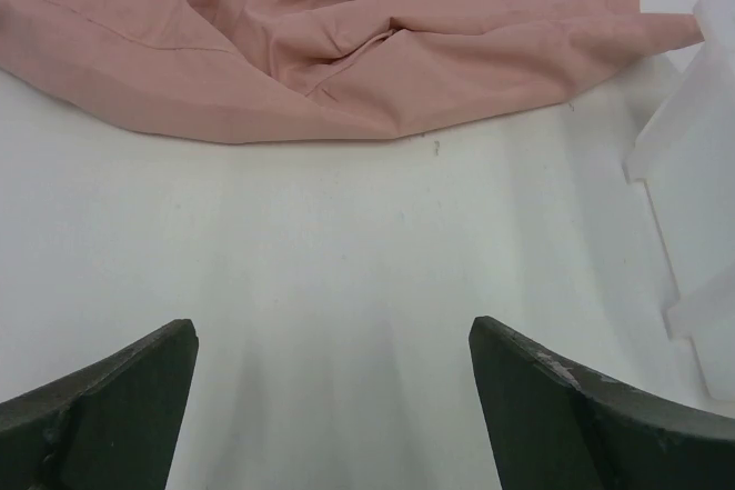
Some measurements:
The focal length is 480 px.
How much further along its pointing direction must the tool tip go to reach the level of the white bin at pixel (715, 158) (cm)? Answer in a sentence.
Depth-wise, along the approach, the white bin at pixel (715, 158) lies in front of the fingers by 7.9 cm.
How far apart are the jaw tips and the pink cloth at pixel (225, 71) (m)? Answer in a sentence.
The distance separating the pink cloth at pixel (225, 71) from the fingertips is 0.171 m.
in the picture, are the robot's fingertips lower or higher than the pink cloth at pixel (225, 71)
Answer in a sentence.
The robot's fingertips are lower in the picture.
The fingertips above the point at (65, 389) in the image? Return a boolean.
True.
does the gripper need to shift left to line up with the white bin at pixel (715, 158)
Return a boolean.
False
